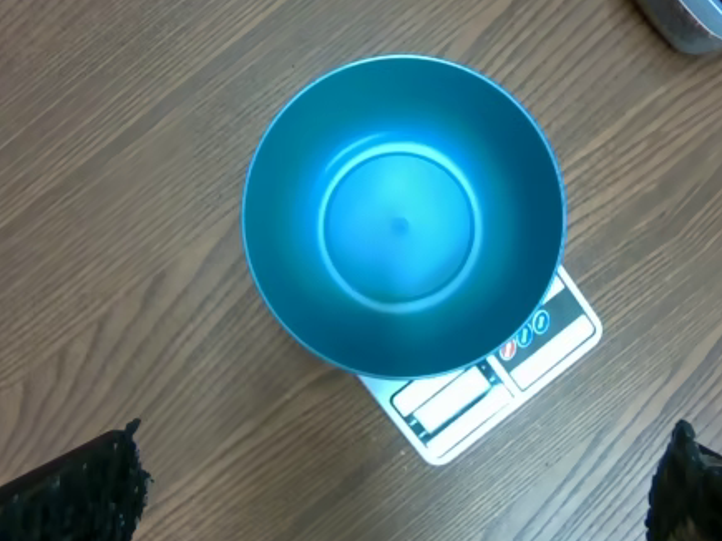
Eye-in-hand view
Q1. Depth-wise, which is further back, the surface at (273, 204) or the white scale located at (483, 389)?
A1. the white scale located at (483, 389)

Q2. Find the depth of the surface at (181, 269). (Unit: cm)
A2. 38.1cm

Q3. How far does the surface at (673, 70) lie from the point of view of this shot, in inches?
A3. 14.7in

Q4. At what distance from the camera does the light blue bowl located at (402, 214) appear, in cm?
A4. 34.1cm

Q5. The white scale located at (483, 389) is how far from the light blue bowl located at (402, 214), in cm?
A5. 12.9cm

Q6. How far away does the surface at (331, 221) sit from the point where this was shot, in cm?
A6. 34.1cm

